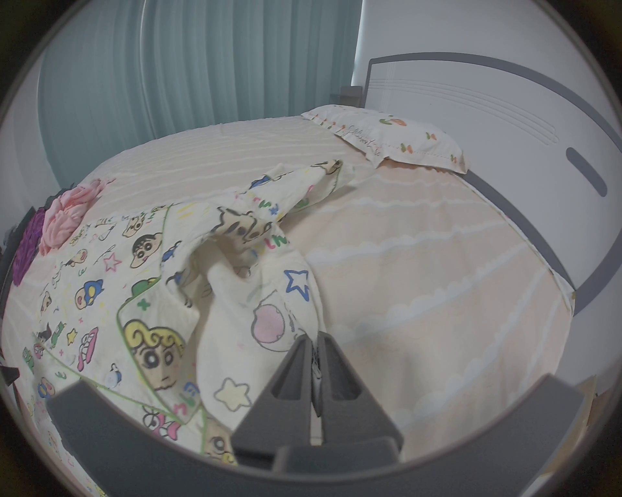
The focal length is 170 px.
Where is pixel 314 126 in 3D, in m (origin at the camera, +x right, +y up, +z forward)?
(0.017, 0.521, 0.617)

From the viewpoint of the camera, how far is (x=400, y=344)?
0.359 ft

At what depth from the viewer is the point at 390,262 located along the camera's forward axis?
0.539ft

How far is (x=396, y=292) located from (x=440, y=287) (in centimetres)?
5.7

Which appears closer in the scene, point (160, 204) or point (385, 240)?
point (385, 240)

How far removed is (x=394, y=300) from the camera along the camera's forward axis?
5.32 inches

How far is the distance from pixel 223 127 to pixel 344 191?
32.98 inches

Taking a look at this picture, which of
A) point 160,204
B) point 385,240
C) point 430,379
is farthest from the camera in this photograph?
point 160,204

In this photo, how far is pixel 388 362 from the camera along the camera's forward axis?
0.329 ft

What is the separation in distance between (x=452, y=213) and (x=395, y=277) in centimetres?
22.3

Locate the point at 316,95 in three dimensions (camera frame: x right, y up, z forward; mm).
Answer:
(51, 1271, 1089)

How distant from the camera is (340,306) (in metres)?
0.131

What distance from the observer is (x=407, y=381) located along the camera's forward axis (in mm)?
90

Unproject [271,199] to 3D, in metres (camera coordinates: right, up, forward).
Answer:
(-0.036, 0.046, 0.150)

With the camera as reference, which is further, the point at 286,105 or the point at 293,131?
the point at 286,105

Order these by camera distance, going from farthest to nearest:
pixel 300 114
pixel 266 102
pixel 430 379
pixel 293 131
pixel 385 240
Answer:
pixel 300 114, pixel 266 102, pixel 293 131, pixel 385 240, pixel 430 379

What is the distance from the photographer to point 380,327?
0.392 feet

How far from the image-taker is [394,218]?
0.700 feet

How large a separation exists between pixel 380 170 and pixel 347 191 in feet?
0.477

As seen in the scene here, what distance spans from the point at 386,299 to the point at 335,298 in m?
0.046

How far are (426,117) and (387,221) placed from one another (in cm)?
70.1

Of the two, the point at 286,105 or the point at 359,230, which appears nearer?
the point at 359,230

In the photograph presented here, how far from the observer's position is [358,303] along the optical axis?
0.133 meters
